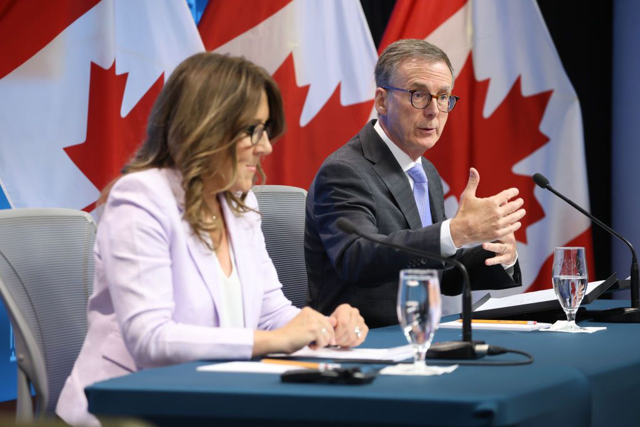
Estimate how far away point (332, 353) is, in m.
6.271
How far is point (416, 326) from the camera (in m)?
6.023
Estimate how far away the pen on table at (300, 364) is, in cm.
615.3
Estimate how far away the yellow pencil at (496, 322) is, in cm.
673.7
